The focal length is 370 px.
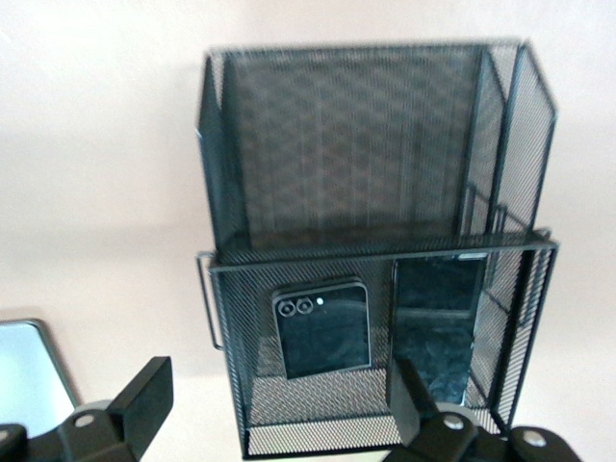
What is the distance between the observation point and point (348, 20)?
332 mm

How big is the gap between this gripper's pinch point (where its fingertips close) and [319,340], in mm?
136

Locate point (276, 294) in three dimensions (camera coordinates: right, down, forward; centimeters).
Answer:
(-2.5, 4.6, 27.6)

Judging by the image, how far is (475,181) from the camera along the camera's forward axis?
375mm

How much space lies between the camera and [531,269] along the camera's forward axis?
0.287 meters

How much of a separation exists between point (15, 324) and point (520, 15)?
24.62 inches

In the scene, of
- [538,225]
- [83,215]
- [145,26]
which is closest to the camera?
[145,26]

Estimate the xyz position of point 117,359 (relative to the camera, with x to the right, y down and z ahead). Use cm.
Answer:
(-24.4, 16.1, 46.9)

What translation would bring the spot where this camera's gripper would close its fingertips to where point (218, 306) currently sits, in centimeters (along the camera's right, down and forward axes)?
(-5.9, -0.4, 11.7)

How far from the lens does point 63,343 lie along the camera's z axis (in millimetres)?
454

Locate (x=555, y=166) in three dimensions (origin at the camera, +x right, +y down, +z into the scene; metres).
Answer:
(0.265, -0.071, 0.398)

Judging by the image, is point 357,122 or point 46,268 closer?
point 357,122

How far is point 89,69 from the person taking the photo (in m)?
0.336

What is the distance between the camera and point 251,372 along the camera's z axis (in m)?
0.392

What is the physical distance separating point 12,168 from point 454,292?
43.0 cm

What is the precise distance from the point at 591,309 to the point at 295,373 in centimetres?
41.3

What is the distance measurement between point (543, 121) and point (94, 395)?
585 millimetres

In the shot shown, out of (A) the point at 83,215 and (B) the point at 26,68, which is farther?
(A) the point at 83,215

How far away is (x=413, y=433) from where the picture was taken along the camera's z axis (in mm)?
118

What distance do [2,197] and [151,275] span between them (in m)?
0.166

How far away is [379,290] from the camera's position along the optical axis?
11.29 inches

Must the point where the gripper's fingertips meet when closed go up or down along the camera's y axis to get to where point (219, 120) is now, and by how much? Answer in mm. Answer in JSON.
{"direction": "up", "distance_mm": 146}

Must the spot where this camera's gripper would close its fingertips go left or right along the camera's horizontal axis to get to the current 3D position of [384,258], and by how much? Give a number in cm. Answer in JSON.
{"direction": "right", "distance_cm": 6.6}

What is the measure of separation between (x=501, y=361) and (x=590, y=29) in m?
0.319

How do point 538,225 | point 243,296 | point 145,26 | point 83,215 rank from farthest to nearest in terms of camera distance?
1. point 538,225
2. point 83,215
3. point 145,26
4. point 243,296

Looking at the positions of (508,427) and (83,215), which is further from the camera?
(83,215)

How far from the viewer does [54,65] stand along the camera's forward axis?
0.333 m
